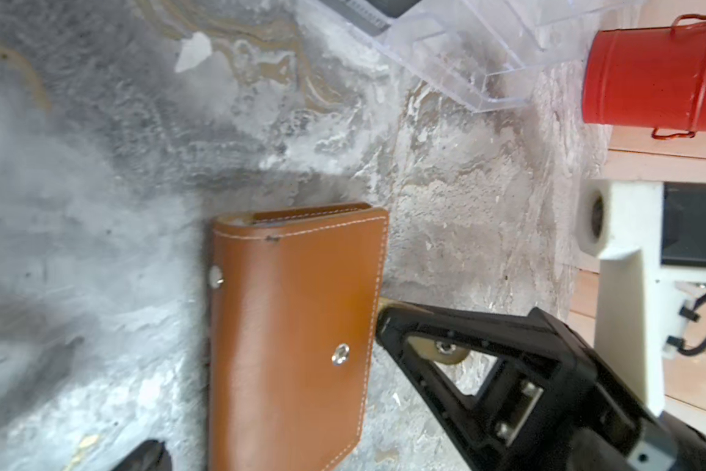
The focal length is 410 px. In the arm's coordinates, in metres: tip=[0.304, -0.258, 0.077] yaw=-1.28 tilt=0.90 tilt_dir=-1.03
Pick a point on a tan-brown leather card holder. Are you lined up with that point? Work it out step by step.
Tan-brown leather card holder: pixel (298, 262)
Going straight down, the gripper lands at: (223, 365)
Gap right in the image ~ 0.027 m
Gap up in the image ~ 0.025 m
Image right, in the arm's axes = (cos(yaw), sin(yaw)) = (cos(-1.28), sin(-1.28)) = (0.287, -0.958)
Image up, in the arm's axes = (-sin(yaw), cos(yaw)) = (0.958, 0.287)
Move = gap right * image right + gap up * image up = 0.027 * (0.287, -0.958) + 0.025 * (0.958, 0.287) = (0.032, -0.019) m
Target = tip + move = (0.304, -0.258) + (0.032, -0.019) = (0.336, -0.277) m
Length of the move = sqrt(0.032**2 + (-0.019)**2) = 0.037 m
Lined up (within 0.02 m)? 0.037 >= 0.02, so no
